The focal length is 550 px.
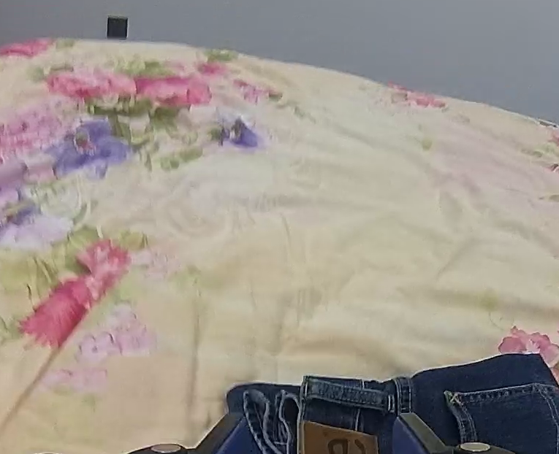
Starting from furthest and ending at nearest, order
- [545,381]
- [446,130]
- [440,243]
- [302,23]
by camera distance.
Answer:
[302,23], [446,130], [440,243], [545,381]

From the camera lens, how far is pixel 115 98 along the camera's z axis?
2.217 feet

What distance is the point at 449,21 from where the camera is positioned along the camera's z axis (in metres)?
1.766

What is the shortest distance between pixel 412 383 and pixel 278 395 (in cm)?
8.8

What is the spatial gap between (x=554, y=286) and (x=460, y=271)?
11.3 cm

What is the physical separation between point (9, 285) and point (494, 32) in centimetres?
183.7

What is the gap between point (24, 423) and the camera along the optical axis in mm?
299

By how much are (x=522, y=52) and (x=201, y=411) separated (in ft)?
6.172

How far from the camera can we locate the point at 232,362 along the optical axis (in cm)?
36.9

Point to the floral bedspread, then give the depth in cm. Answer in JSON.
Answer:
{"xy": [245, 217], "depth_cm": 50.7}

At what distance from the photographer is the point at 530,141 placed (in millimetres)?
786

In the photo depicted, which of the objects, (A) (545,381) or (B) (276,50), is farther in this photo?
(B) (276,50)

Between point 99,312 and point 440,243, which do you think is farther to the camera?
point 440,243

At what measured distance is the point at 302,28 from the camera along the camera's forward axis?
6.148 ft

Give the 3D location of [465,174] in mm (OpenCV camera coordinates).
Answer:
(235, -71, 661)

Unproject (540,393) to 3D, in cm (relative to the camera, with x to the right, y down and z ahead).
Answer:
(19.1, 11.9, 35.0)

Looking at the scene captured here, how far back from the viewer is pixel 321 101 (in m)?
0.770

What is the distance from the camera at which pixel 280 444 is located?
0.972 ft
